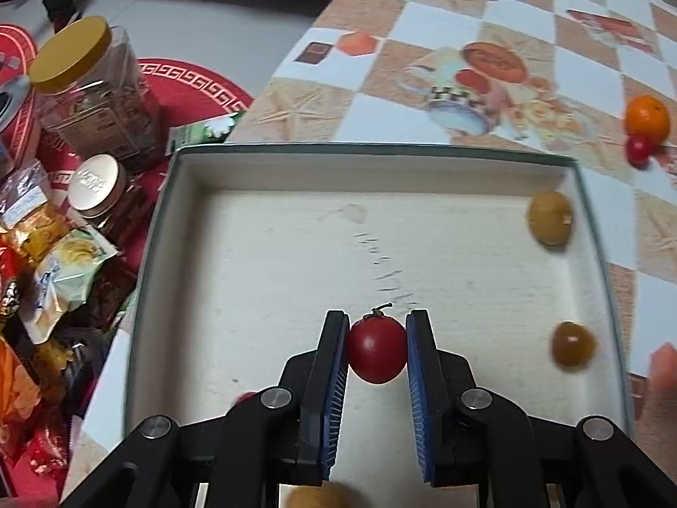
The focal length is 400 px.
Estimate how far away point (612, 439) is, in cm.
6.0
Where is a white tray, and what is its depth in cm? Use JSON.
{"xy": [261, 237], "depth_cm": 19.4}
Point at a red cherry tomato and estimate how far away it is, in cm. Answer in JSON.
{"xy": [375, 342], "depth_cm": 11.3}
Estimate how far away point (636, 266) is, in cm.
20.2
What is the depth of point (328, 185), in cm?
20.6
